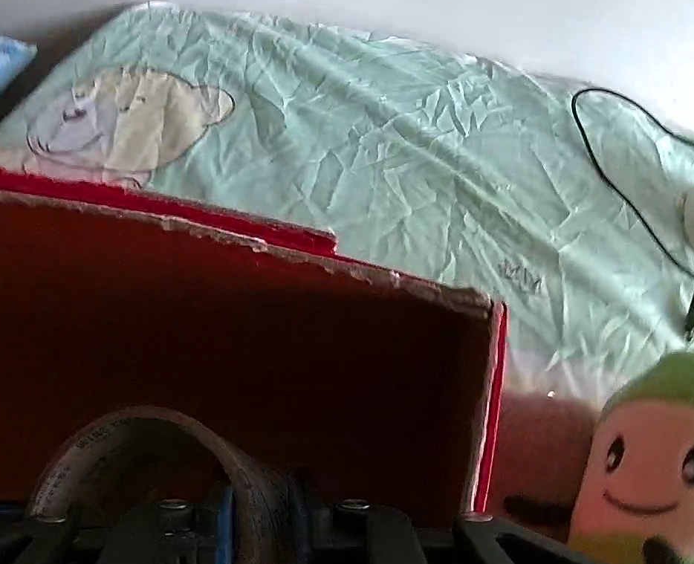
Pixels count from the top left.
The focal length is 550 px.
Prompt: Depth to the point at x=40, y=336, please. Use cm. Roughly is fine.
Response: 25 centimeters

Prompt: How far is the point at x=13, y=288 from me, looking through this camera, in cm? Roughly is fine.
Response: 21 centimeters

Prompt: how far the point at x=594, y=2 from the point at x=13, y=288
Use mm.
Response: 498 millimeters

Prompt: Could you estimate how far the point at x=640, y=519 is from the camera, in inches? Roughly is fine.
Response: 6 inches

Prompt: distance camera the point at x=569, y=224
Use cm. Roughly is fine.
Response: 37 centimeters

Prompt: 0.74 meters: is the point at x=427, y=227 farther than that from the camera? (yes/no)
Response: no

